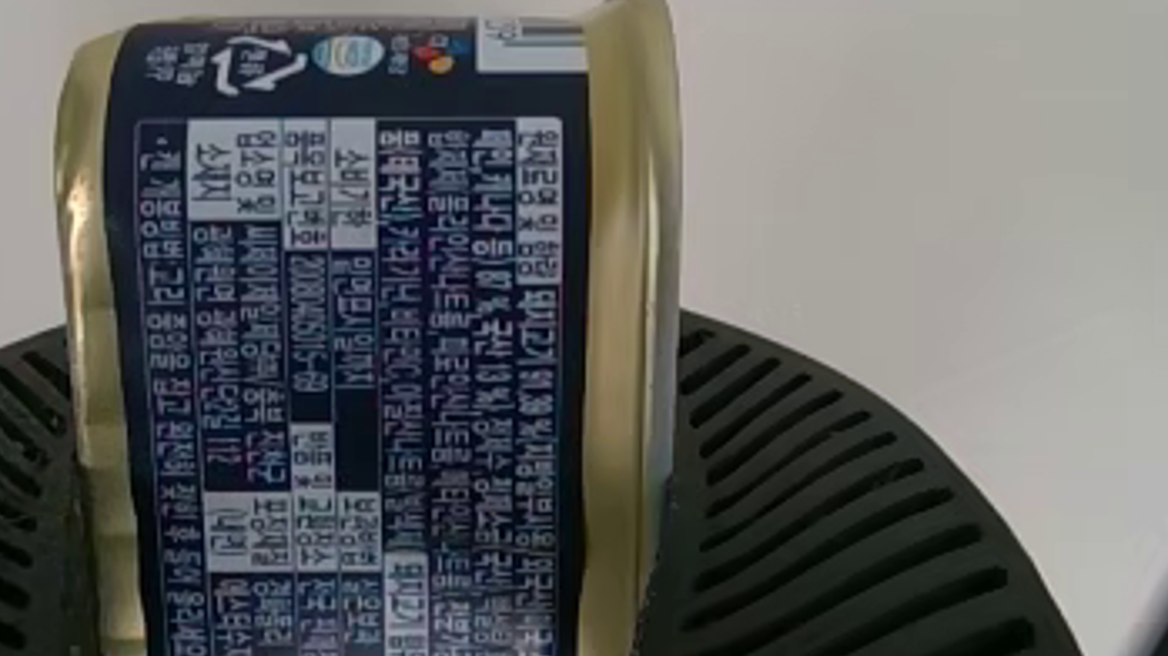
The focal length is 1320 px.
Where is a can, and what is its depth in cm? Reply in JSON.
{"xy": [369, 252], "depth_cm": 9.8}
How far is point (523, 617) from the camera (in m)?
0.104
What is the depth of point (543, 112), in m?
0.096
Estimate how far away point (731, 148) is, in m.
0.254
